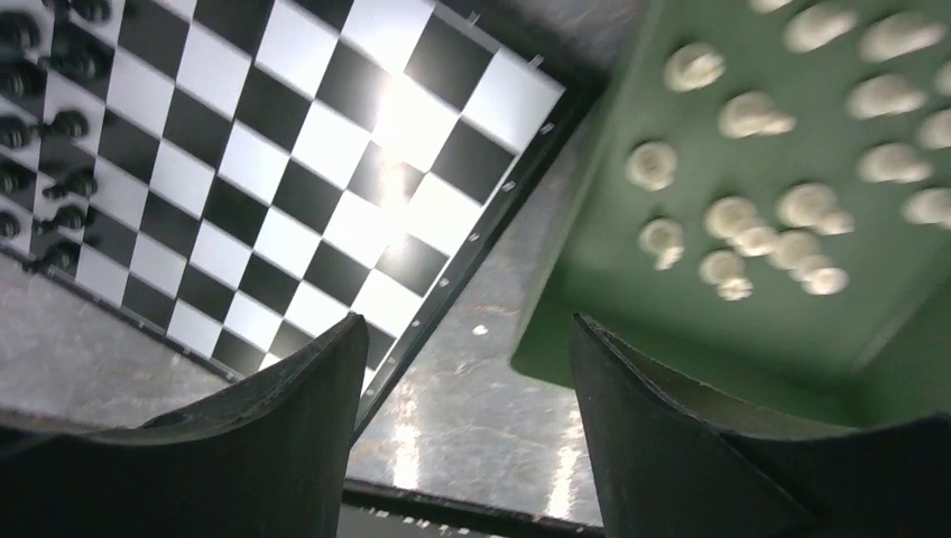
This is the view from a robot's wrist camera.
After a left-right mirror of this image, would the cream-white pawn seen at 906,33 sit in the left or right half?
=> Left
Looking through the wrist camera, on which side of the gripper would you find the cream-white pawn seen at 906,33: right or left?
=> Right
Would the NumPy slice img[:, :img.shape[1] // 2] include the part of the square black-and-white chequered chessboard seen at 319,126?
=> Yes
